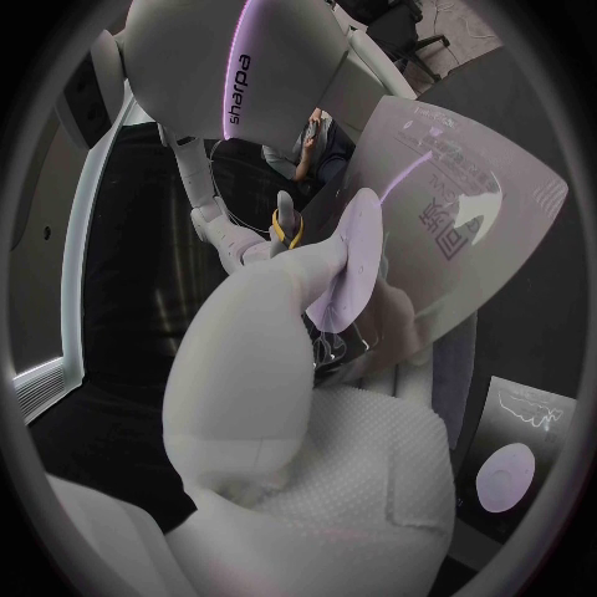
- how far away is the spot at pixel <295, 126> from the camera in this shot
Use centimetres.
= 22.2
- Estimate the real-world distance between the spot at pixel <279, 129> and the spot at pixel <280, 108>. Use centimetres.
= 3.7
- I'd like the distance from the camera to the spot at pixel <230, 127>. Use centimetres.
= 21.7
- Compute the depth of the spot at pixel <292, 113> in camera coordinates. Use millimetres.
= 202
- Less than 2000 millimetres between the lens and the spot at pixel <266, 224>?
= Yes
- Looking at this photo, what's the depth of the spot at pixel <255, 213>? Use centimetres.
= 101.1
